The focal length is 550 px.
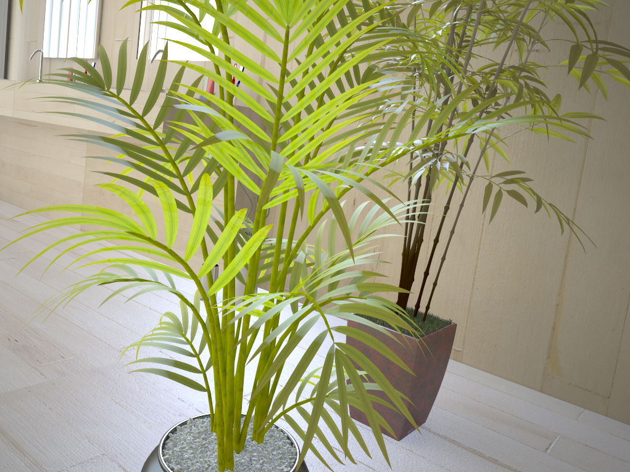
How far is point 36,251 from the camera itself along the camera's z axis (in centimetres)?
255

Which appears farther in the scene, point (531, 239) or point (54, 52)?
point (54, 52)

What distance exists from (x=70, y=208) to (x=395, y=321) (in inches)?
14.0

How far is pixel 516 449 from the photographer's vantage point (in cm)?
136

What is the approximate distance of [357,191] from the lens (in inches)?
81.8

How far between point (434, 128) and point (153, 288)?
442mm

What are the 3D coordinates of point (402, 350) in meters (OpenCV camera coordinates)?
(0.20, 0.26, 1.27)

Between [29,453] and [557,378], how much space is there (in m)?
1.42

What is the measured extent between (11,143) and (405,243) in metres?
3.20

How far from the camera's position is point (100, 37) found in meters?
3.10

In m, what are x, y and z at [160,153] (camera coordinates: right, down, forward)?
(-0.74, -0.39, 2.60)

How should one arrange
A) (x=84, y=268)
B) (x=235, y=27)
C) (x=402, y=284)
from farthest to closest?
1. (x=84, y=268)
2. (x=402, y=284)
3. (x=235, y=27)

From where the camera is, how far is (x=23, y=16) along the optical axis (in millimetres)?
3666

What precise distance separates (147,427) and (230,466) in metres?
0.53

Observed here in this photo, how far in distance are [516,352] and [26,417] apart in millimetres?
1373

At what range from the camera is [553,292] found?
167 centimetres

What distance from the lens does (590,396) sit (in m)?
1.63

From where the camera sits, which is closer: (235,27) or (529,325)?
(235,27)

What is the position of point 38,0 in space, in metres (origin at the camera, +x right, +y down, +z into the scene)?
(-1.83, -1.56, 3.53)

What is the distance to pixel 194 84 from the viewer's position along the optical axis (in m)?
0.84

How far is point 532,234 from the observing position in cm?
169

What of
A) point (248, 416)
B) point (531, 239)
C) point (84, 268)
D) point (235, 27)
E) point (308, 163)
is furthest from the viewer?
point (84, 268)
